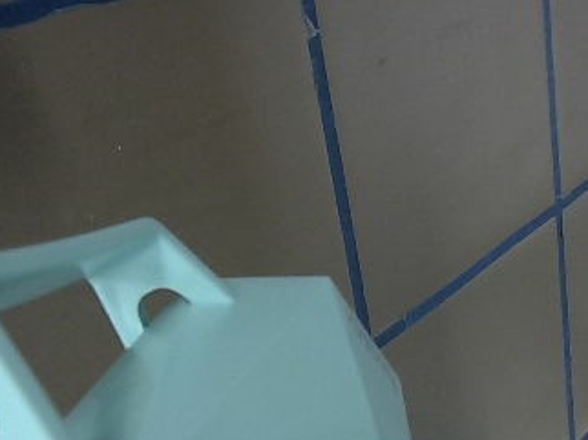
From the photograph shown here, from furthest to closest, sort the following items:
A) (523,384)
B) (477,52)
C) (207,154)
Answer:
(523,384)
(477,52)
(207,154)

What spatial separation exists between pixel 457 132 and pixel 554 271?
194 millimetres

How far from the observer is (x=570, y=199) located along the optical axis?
68.8 cm

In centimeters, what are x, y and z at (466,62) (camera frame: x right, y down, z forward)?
(11.2, -10.1, 55.3)

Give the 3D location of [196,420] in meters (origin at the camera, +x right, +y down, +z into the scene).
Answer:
(-0.015, 0.031, 0.130)

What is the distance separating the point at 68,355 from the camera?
1.214ft

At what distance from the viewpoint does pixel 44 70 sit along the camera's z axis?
347mm

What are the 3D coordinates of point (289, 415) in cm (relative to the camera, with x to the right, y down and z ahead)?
(-0.1, 3.3, 14.1)

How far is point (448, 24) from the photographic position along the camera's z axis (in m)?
0.533

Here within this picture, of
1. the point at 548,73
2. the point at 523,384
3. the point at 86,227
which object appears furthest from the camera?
the point at 523,384

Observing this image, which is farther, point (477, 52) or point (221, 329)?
point (477, 52)

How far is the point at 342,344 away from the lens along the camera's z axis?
17.0 cm

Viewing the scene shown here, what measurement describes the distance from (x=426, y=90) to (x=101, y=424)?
1.403ft

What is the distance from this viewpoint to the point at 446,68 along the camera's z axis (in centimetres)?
53.7

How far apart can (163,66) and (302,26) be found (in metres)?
0.090

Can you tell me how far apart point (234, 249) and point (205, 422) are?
301mm

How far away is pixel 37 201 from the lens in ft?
1.153

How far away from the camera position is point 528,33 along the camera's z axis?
0.602 metres

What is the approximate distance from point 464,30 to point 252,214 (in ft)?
0.679

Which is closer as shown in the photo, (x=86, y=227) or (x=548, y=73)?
(x=86, y=227)

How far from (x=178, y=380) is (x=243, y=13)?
0.299m

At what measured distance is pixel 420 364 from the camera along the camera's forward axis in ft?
1.851
